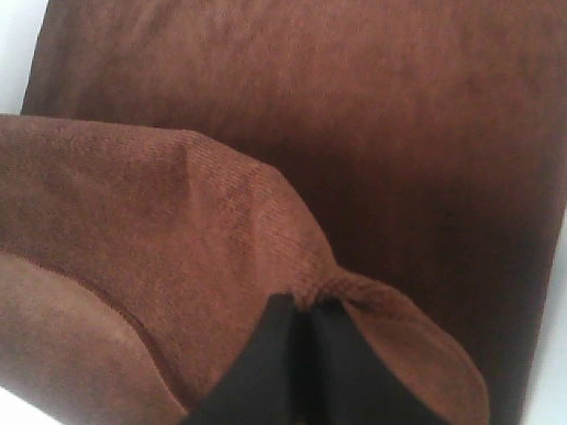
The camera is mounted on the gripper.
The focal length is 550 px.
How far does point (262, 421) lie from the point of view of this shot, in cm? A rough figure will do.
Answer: Approximately 7 centimetres
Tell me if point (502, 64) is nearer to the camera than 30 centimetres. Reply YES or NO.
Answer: YES
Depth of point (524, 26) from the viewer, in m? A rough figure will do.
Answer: Approximately 0.21 metres
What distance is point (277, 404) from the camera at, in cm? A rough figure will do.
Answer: Approximately 8 centimetres
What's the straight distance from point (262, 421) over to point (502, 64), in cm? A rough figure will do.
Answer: Approximately 19 centimetres
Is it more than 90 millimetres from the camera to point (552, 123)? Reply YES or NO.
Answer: YES
